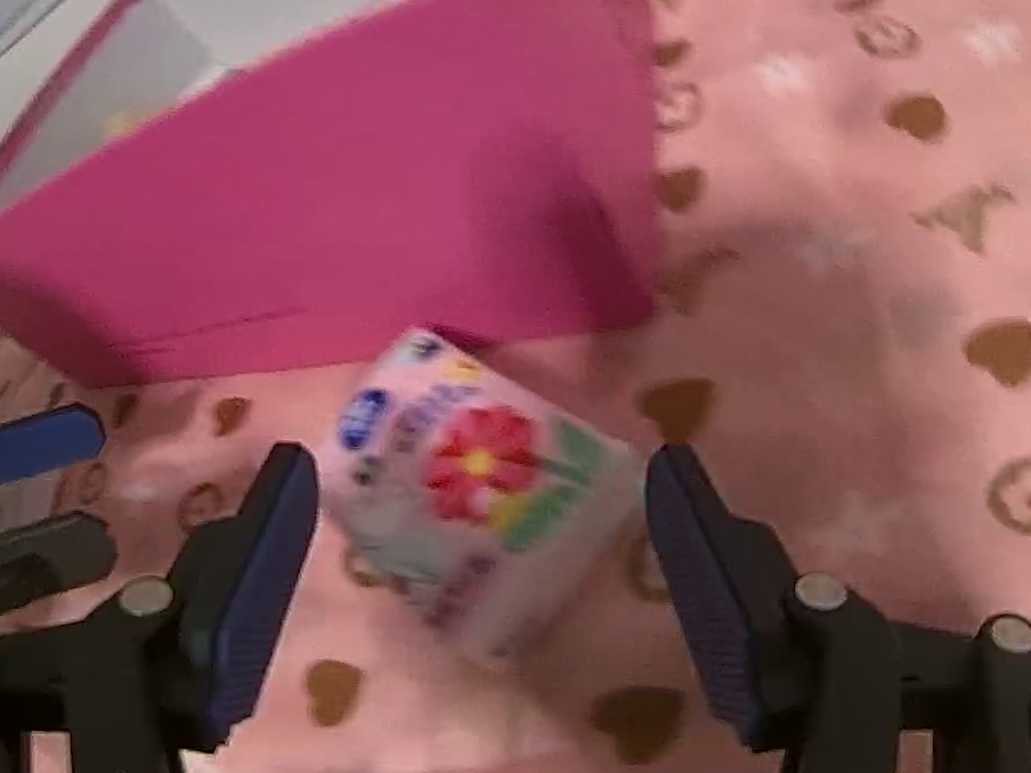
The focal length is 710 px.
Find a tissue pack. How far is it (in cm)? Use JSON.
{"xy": [492, 483], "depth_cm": 13.9}
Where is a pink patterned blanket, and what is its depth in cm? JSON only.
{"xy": [1017, 309], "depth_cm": 12.6}
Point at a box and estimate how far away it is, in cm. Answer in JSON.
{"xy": [335, 186], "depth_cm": 15.6}
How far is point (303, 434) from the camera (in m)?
0.214
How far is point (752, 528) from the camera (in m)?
0.087
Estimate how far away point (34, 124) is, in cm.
30.9
